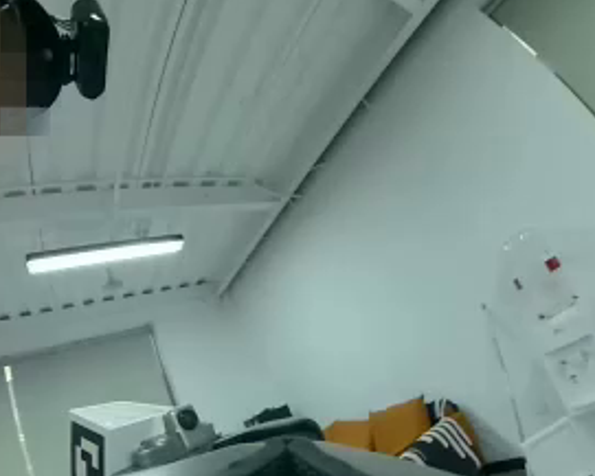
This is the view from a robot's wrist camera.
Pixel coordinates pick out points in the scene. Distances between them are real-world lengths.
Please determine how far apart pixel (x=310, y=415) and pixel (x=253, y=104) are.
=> Approx. 9.6 ft.
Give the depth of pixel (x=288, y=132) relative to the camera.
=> Approx. 8.6 ft.
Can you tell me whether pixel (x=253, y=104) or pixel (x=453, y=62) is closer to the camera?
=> Pixel (x=453, y=62).
